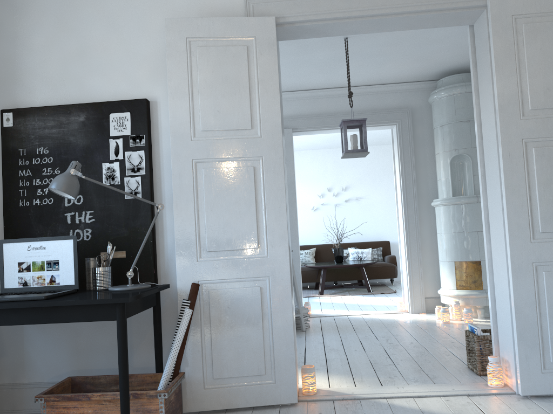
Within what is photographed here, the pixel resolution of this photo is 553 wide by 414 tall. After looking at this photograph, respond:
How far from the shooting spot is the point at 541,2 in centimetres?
281

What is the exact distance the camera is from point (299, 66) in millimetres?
5103

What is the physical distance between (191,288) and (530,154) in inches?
82.9

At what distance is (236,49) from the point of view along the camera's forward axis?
2.89 m

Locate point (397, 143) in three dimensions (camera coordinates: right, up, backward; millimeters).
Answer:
(1491, 892, -5914)

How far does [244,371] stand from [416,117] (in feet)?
13.9

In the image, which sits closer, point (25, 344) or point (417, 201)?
point (25, 344)

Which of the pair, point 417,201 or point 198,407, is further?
point 417,201

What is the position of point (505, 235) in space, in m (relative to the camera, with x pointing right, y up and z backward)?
(1.36, -0.12, -2.85)

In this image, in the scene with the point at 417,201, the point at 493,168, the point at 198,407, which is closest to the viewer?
the point at 198,407

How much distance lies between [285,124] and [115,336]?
12.2 ft

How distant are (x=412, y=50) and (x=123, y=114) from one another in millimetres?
3149

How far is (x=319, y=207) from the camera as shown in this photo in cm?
992

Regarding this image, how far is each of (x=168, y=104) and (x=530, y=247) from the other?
226cm

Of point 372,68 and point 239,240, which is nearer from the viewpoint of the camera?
point 239,240

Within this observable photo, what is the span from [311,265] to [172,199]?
219 inches

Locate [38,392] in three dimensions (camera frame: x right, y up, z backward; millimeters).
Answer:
(-1480, -1100, -2972)

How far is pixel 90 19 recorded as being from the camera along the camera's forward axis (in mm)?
3079

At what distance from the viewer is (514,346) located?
2816 mm

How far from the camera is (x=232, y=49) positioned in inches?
114

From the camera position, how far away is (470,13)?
9.70ft

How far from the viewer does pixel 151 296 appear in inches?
105

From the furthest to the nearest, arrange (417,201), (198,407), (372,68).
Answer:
(417,201) → (372,68) → (198,407)
